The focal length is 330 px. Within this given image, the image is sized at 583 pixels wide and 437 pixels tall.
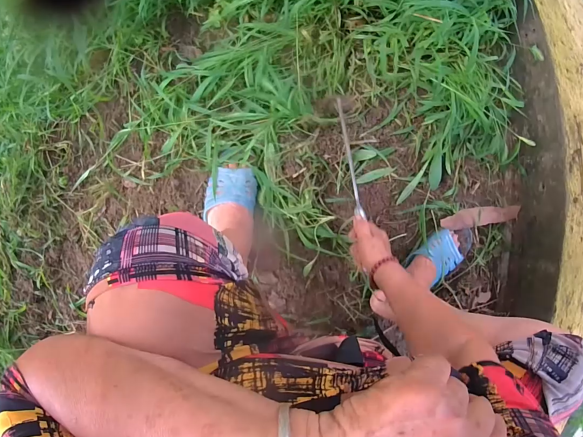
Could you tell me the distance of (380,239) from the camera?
53.2 cm

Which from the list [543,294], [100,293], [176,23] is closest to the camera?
[100,293]

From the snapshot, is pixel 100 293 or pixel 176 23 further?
pixel 176 23

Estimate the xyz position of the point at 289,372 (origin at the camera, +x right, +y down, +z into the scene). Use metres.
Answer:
(0.000, 0.112, 0.222)

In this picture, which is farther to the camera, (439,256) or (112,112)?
(112,112)

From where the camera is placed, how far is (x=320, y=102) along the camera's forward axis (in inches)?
24.26

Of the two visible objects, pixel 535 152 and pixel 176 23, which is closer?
pixel 535 152

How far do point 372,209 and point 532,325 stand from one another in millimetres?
380

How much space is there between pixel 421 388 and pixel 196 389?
0.11 metres

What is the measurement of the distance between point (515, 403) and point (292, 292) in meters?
0.47

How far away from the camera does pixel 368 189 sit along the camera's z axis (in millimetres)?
645

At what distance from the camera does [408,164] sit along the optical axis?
2.099 ft

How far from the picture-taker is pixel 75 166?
654 mm

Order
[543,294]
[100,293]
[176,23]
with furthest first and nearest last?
[176,23]
[543,294]
[100,293]

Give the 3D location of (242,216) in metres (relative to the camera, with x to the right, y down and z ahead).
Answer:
(-0.086, -0.003, 0.576)

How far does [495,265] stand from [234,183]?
22.68 inches

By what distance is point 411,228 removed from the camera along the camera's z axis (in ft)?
2.12

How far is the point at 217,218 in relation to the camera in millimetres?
577

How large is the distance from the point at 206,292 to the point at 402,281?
314 mm

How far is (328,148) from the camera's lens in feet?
2.04

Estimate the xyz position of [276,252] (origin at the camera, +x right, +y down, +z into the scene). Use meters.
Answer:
(-0.029, 0.065, 0.642)

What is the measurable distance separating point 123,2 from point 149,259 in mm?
566

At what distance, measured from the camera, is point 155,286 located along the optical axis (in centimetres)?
19.9
